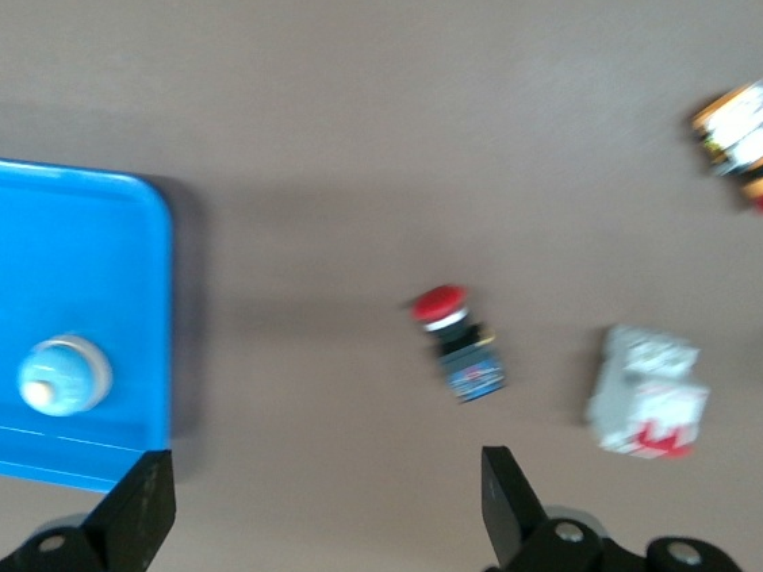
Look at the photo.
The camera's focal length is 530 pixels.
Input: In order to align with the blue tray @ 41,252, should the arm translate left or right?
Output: left
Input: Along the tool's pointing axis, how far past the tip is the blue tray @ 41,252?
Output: ~0.259 m
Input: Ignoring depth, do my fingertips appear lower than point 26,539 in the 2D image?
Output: no
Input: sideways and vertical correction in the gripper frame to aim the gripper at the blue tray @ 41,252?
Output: 0.242 m left / 0.042 m up
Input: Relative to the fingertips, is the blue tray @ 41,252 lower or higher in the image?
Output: higher
